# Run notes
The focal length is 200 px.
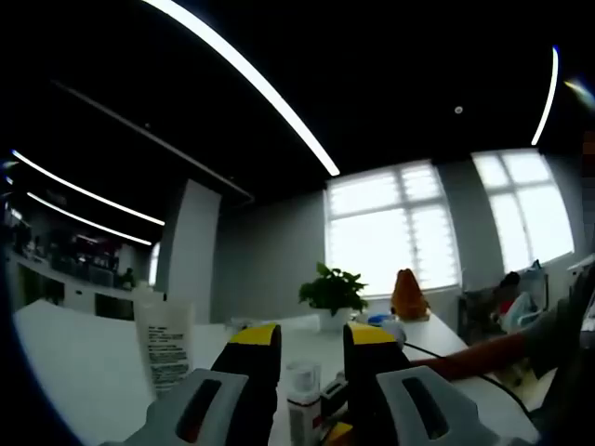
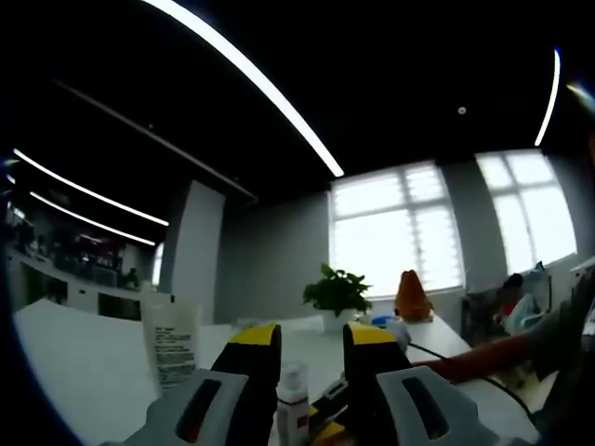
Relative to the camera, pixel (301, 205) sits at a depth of 10.3 feet.
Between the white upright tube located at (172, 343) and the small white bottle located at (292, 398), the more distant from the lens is the small white bottle.
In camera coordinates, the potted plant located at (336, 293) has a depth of 3.1 feet.
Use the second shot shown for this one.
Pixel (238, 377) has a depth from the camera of 0.2 feet.
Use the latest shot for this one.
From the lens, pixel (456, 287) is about 5.7 feet away.
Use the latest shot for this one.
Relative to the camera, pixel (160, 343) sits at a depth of 0.3 feet.
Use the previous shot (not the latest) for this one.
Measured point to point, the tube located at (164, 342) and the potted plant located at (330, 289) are 3.0 feet apart.
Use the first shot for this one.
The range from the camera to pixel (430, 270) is 6.5 feet.
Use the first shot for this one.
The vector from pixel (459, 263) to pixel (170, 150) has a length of 12.9 feet.
